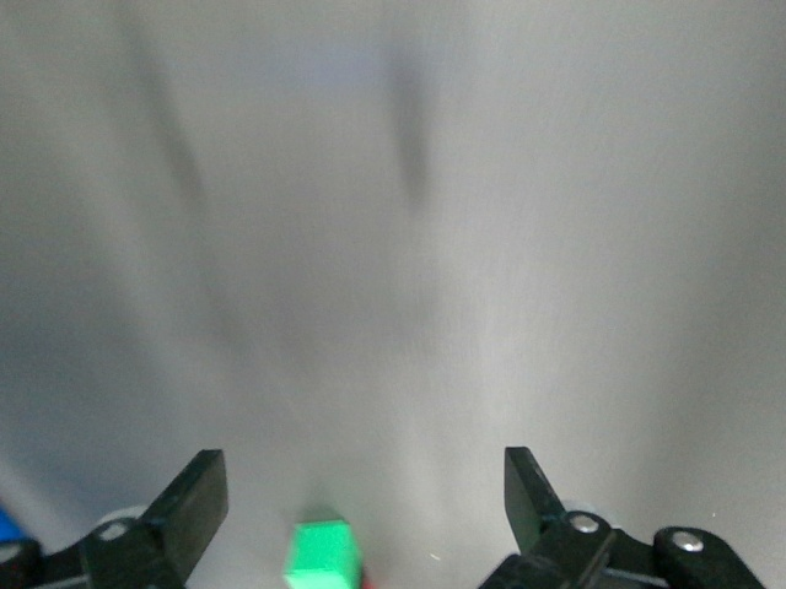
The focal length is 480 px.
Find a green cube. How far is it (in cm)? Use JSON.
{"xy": [323, 561], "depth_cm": 30.1}
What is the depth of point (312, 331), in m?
0.24
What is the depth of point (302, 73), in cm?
18.2
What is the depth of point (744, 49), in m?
0.18
